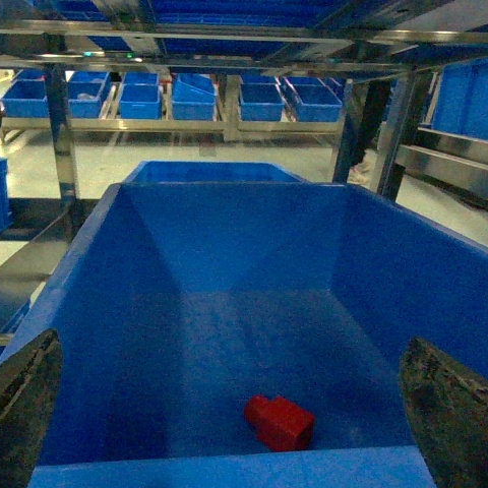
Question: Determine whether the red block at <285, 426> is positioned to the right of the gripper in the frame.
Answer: yes

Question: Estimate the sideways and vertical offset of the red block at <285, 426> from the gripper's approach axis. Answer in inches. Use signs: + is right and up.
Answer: 2.7, -8.8

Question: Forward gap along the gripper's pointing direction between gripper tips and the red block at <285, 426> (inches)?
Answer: 5.7

